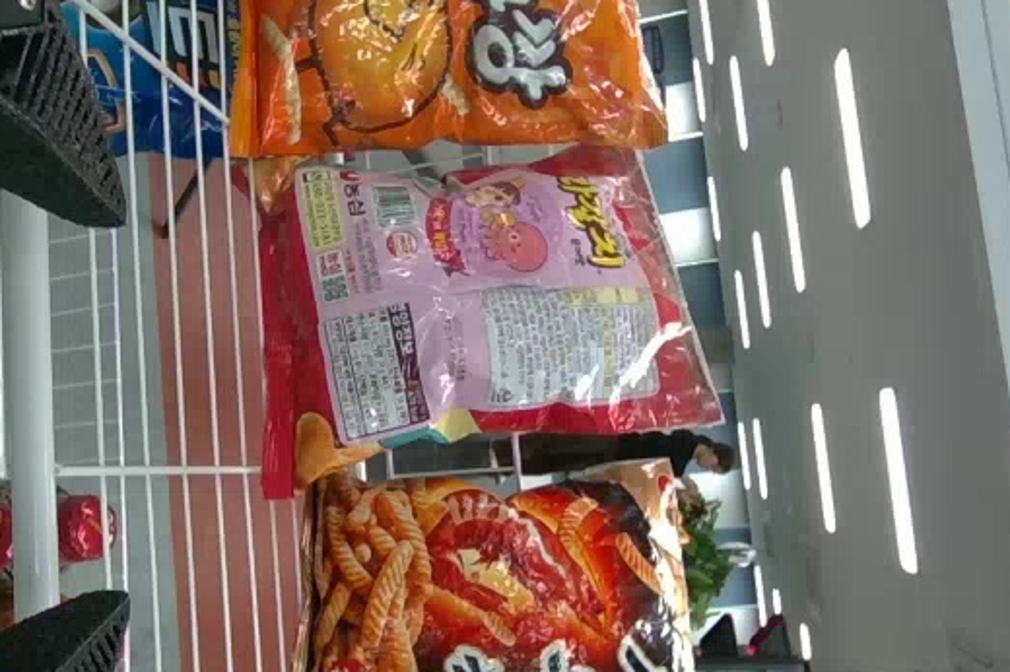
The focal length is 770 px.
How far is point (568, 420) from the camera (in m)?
0.377
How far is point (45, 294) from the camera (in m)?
0.238
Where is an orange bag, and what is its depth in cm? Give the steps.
Location: (399, 45)
Edge pixels: (243, 50), (641, 50)
Size in pixels = 641 − 243 = 398 px
Actual size ≈ 20.3 cm
Depth = focal length × actual size ÷ size in pixels = 770 × 20.3 ÷ 398 = 39.3 cm
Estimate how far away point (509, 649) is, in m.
0.356
